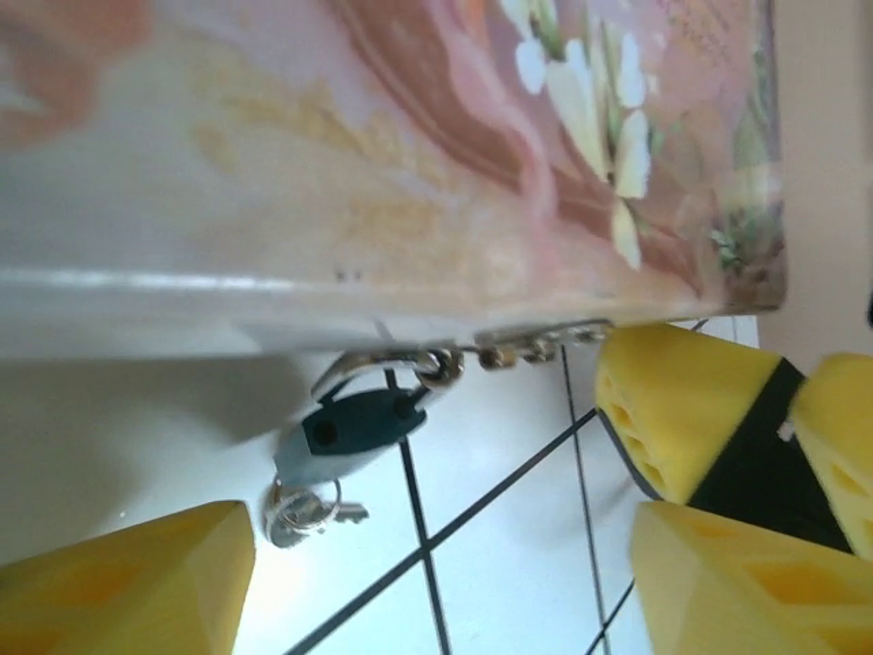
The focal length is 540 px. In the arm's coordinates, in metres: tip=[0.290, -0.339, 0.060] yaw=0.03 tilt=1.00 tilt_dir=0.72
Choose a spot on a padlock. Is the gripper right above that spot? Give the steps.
Padlock: pixel (348, 420)
Spot straight below the gripper: (280, 491)
Error right in the image ~ -0.002 m
Error up in the image ~ 0.017 m
Image right, in the arm's axes = (cos(yaw), sin(yaw)) = (cos(0.03), sin(0.03)) = (1.000, 0.030)
Image up, in the arm's axes = (-sin(yaw), cos(yaw)) = (-0.030, 1.000)
Move = error right * image right + error up * image up = -0.002 * (1.000, 0.030) + 0.017 * (-0.030, 1.000) = (-0.003, 0.017) m
Goal = tip + move = (0.290, -0.339) + (-0.003, 0.017) = (0.287, -0.322) m
Distance to move = sqrt((-0.003)**2 + 0.017**2) = 0.017 m
Lined up (within 0.02 m)? 0.017 < 0.02, so yes
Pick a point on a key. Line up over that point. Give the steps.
Key: pixel (311, 513)
Spot straight below the gripper: (280, 491)
Error right in the image ~ 0.010 m
Error up in the image ~ -0.007 m
Image right, in the arm's axes = (cos(yaw), sin(yaw)) = (cos(0.03), sin(0.03)) = (1.000, 0.030)
Image up, in the arm's axes = (-sin(yaw), cos(yaw)) = (-0.030, 1.000)
Move = error right * image right + error up * image up = 0.010 * (1.000, 0.030) + (-0.007) * (-0.030, 1.000) = (0.010, -0.007) m
Goal = tip + move = (0.290, -0.339) + (0.010, -0.007) = (0.300, -0.346) m
Distance to move = sqrt(0.010**2 + (-0.007)**2) = 0.012 m
Lined up before moving (within 0.02 m)? 0.012 < 0.02, so yes
